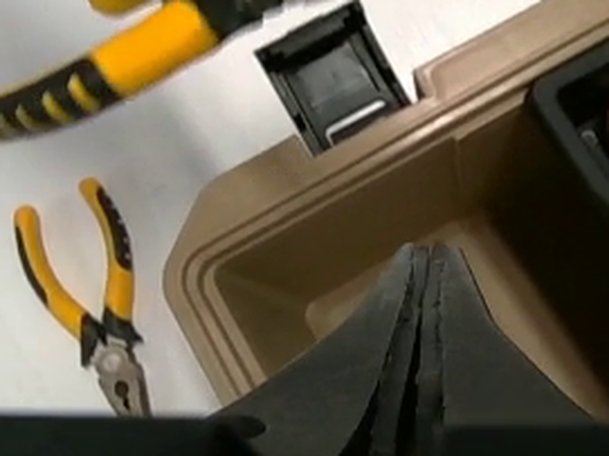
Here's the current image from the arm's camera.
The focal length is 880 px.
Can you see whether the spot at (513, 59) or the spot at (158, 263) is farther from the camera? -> The spot at (158, 263).
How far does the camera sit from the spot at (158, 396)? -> 50.7 centimetres.
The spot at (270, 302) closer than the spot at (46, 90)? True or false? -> False.
